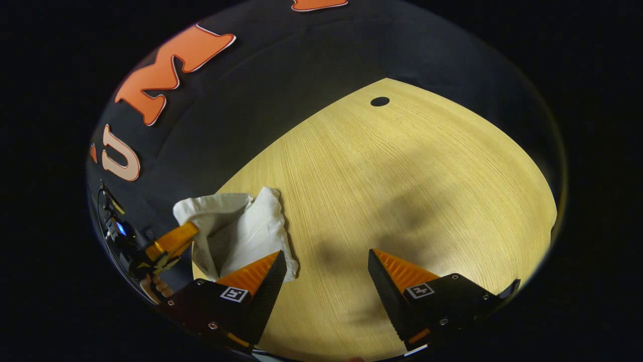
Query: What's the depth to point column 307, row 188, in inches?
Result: 13.4 in
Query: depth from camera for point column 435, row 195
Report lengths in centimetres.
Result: 19.8 cm
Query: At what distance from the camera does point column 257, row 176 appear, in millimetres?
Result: 483 mm
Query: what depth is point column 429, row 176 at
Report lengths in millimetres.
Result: 217 mm
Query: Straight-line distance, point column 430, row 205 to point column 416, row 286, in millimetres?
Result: 171 mm
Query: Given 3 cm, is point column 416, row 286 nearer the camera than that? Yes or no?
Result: no
